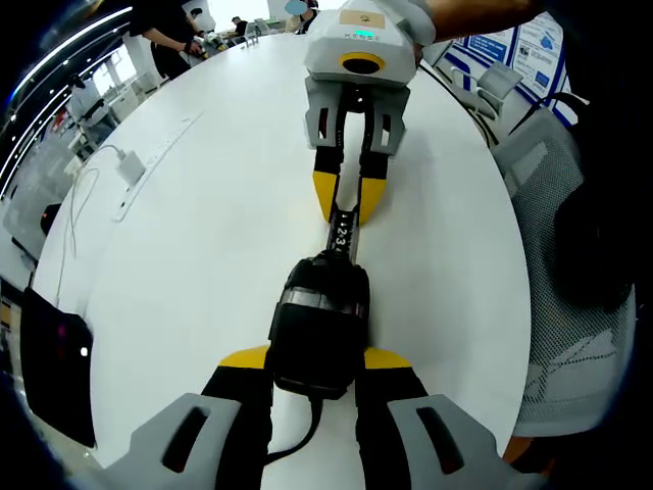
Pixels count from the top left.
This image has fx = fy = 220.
quick q: the point at (x=244, y=206) under 40 cm from the cam?
yes
Less than 5.3 cm from the camera: is that where the point at (x=340, y=74) is?
no
Depth to the point at (x=155, y=301), please.
approximately 18.7 cm
How far is the point at (x=417, y=147) to the point at (x=340, y=74)?
approximately 20.3 cm
what depth is the point at (x=417, y=147) at
approximately 27.1 cm
